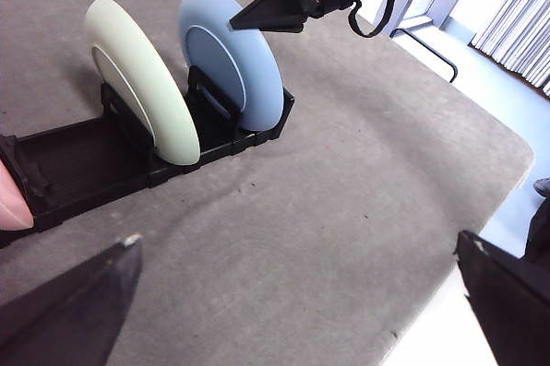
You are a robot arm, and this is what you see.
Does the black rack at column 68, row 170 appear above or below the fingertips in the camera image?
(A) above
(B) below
A
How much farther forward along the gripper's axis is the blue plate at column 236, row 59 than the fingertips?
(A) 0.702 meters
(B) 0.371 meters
B
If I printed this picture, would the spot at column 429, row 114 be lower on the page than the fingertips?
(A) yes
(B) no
B
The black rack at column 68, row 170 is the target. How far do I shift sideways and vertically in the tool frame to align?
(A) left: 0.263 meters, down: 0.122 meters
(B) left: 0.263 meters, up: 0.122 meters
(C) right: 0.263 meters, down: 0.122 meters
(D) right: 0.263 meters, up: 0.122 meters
A
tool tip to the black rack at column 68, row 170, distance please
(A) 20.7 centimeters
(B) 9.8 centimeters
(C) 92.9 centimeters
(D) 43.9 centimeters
D
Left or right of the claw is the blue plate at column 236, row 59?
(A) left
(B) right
A
